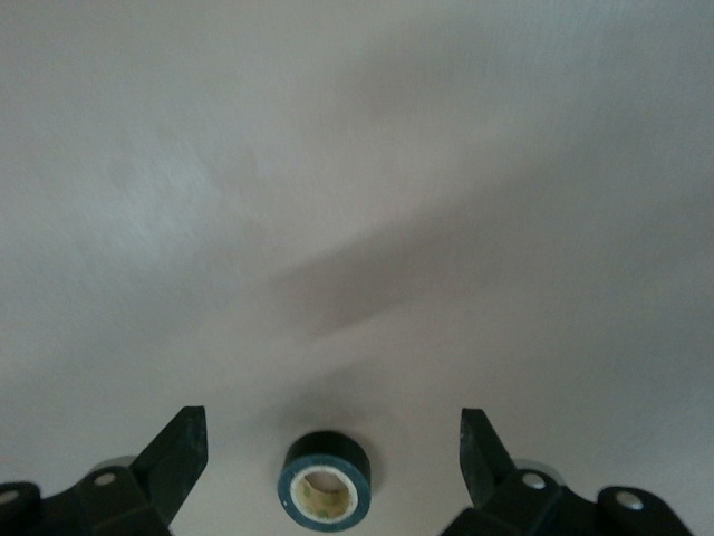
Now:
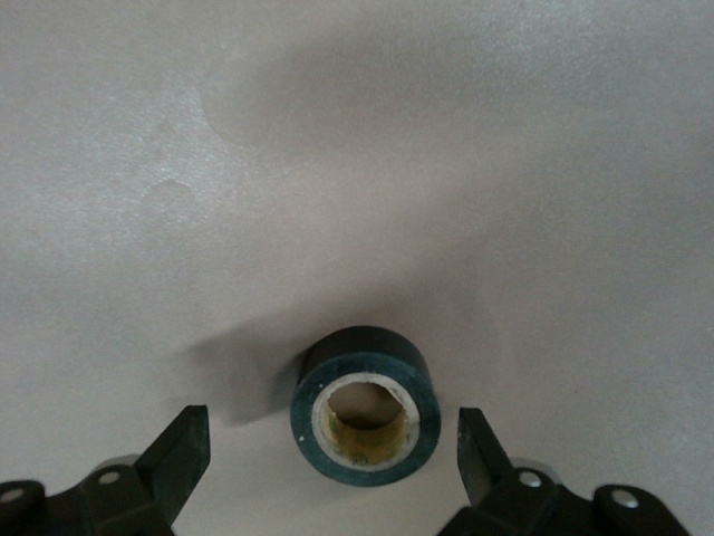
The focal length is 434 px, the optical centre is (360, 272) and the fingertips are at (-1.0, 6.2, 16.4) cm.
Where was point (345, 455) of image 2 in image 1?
[313, 513]
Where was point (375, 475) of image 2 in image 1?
[332, 525]
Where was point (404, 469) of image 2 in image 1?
[350, 522]
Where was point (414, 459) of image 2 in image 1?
[356, 516]
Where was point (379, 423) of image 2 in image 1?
[338, 491]
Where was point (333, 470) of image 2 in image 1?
[305, 522]
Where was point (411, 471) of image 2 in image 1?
[355, 523]
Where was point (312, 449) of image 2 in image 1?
[290, 512]
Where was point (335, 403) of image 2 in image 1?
[308, 479]
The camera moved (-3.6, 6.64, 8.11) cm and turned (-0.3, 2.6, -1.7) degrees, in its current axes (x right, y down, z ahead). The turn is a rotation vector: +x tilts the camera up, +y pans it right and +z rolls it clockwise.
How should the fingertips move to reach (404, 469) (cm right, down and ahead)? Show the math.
In image 1: (350, 522)
Lens distortion: small
With the camera's turn undone = (350, 522) rotated by (0.3, -2.6, 1.7) degrees = (323, 519)
Parallax in x = 323 - 404 = -81 px
Pixels from centre = 323 - 360 = -37 px
Depth = (focal length × move right - pixels from centre × move ahead) / parallax = (434 × (-3.6) - (-37) × 8.11) / (-81) = (-1562.4 - (-300.07)) / (-81) = -1262.33 / (-81) = 15.6 cm
Right of the camera = (x - centre x) × depth / focal length = (404 - 360) × 15.6 / 434 = 1.6 cm
Down from the camera = (y - centre y) × depth / focal length = (469 - 272) × 15.6 / 434 = 7.1 cm
Offset = (right, down, depth) - fingertips = (1.6, 7.1, 15.6) - (-1.0, 6.2, 16.4) = (2.6, 0.9, -0.8) cm
Would the fingertips close on that exact spot? maybe
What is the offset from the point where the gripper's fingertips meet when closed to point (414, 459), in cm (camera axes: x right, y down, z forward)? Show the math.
In image 1: (356, 516)
Lens distortion: small
With the camera's turn undone = (356, 516) rotated by (0.3, -2.6, 1.7) degrees = (329, 513)
Parallax in x = 329 - 414 = -85 px
Pixels from centre = 329 - 360 = -31 px
Depth = (focal length × move right - pixels from centre × move ahead) / parallax = (434 × (-3.6) - (-31) × 8.11) / (-85) = (-1562.4 - (-251.41)) / (-85) = -1310.99 / (-85) = 15.4 cm
Right of the camera = (x - centre x) × depth / focal length = (414 - 360) × 15.4 / 434 = 1.9 cm
Down from the camera = (y - centre y) × depth / focal length = (459 - 272) × 15.4 / 434 = 6.6 cm
Offset = (right, down, depth) - fingertips = (1.9, 6.6, 15.4) - (-1.0, 6.2, 16.4) = (2.9, 0.4, -1.0) cm
Would the fingertips close on that exact spot? maybe
